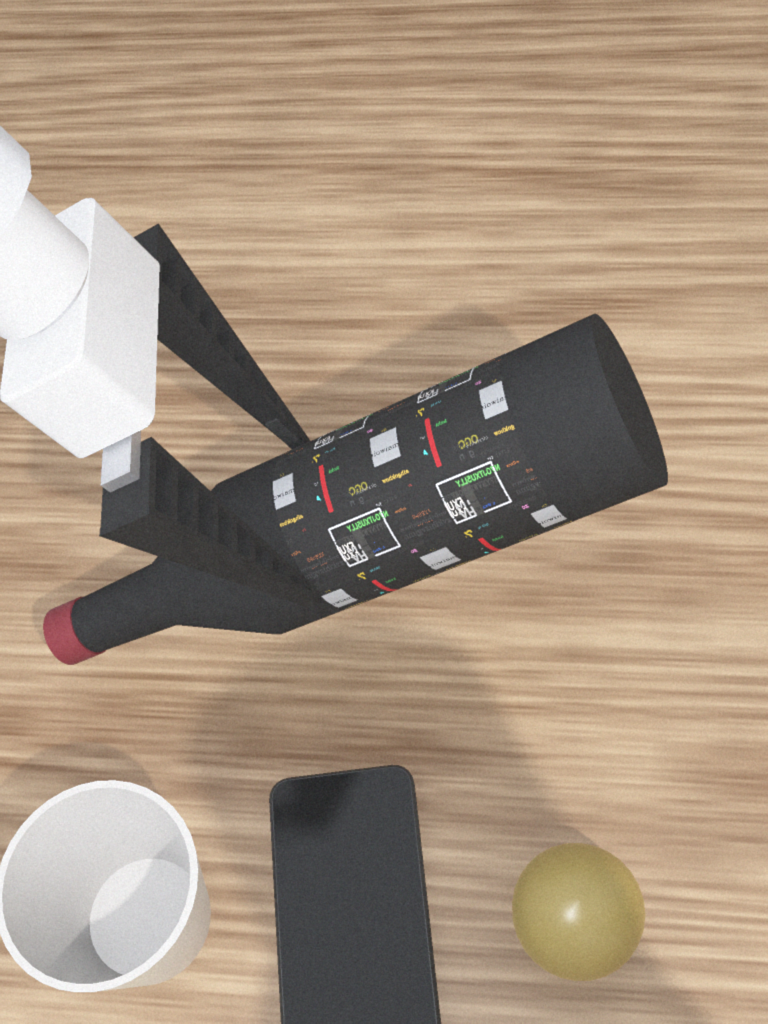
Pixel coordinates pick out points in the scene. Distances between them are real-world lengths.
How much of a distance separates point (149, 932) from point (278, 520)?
0.206 metres

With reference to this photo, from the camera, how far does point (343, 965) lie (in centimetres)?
55.1

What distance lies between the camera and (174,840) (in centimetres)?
54.9

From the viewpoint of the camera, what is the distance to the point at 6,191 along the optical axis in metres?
0.380

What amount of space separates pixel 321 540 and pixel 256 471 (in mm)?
52

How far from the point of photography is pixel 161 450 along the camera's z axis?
0.440 metres

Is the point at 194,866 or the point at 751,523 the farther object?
the point at 751,523

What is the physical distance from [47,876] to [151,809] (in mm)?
57

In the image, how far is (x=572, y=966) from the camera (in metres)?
0.510

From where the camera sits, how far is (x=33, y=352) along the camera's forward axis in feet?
1.368

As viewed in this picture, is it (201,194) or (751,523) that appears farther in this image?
(201,194)

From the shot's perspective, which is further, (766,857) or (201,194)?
(201,194)

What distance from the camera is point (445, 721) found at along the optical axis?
60.8 centimetres

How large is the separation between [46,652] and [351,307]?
0.870ft

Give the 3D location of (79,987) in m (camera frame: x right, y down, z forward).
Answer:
(-0.120, 0.187, 0.487)

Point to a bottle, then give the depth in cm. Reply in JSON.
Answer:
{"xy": [408, 493], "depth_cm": 50.2}

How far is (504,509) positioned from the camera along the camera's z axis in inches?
19.53

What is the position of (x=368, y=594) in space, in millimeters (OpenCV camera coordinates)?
(-7, 36, 538)
